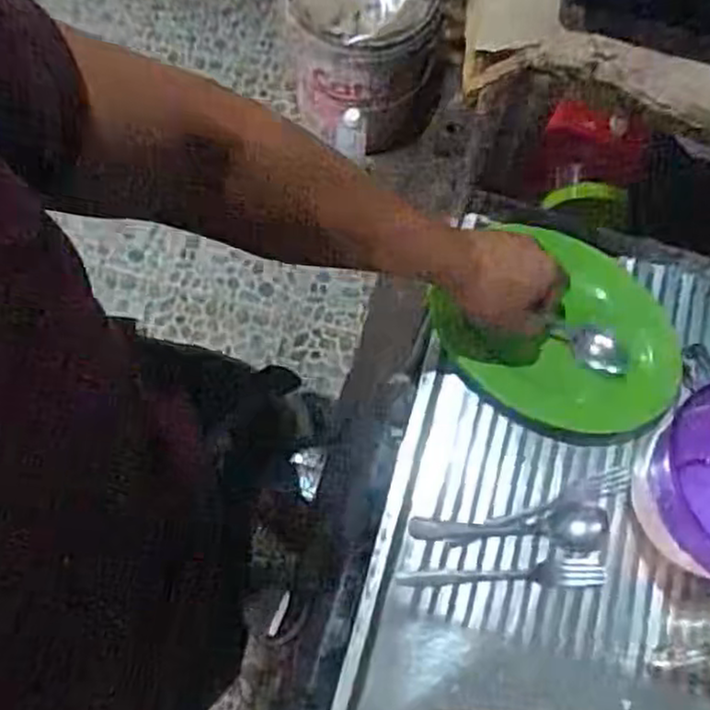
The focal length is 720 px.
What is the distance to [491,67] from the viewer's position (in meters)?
0.59

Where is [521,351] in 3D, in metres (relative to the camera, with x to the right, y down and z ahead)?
(0.159, -0.003, 0.692)

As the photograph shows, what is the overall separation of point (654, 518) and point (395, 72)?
1031 millimetres

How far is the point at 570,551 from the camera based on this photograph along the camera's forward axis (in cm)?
62.9

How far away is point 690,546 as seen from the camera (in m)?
0.60

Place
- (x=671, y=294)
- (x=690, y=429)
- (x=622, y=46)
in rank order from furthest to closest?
(x=671, y=294) → (x=690, y=429) → (x=622, y=46)

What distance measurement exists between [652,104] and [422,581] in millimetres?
428

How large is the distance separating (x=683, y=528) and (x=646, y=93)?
352 millimetres

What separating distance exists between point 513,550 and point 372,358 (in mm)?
894

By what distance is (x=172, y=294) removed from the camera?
1547mm

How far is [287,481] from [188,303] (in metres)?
0.44

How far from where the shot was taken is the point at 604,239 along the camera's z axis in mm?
730

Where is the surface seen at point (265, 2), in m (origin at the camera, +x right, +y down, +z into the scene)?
(-0.216, -0.850, 1.748)

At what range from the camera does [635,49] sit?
0.56 metres

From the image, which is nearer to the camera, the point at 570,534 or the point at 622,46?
the point at 622,46

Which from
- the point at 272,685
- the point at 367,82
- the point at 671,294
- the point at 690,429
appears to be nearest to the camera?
the point at 690,429

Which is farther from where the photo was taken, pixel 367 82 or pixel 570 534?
pixel 367 82

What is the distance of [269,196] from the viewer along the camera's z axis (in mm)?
466

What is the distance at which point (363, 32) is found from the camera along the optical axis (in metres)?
1.45

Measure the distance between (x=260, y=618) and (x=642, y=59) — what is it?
1.12 metres

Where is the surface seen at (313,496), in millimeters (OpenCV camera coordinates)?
(-82, 276, 1416)

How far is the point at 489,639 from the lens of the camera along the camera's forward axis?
0.61 meters

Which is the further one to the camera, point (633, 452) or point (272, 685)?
point (272, 685)
